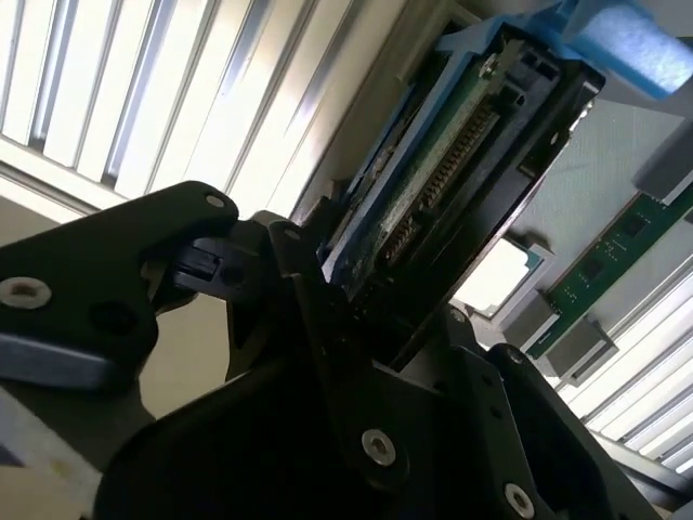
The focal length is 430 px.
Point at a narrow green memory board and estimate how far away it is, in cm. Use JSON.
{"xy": [645, 219], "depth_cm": 21.6}
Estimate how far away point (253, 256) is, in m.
0.109
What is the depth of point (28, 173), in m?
0.257
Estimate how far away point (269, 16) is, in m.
0.205
